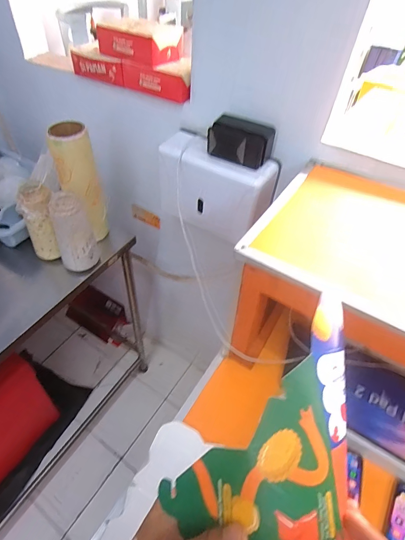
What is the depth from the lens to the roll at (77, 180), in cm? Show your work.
Edges: (65, 120), (98, 242)
True span across the line of sight ≈ 33.1 cm
Span in pixels = sqrt((98 - 65)^2 + (242 - 120)^2) = 126 px
Focal length ≈ 330 px
Distance from the camera = focal length * true span / span in pixels = 330 * 33.1 / 126 = 86.7 cm
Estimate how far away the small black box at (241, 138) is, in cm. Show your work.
Edges: (207, 131), (272, 148)
True span across the line of sight ≈ 13.7 cm
Span in pixels = sqrt((272 - 207)^2 + (148 - 131)^2) = 67 px
Distance from the camera = focal length * true span / span in pixels = 330 * 13.7 / 67 = 67.5 cm
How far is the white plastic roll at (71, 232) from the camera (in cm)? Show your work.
Edges: (62, 191), (83, 272)
True span across the line of sight ≈ 21.0 cm
Span in pixels = sqrt((83 - 62)^2 + (272 - 191)^2) = 84 px
Distance from the camera = focal length * true span / span in pixels = 330 * 21.0 / 84 = 82.5 cm
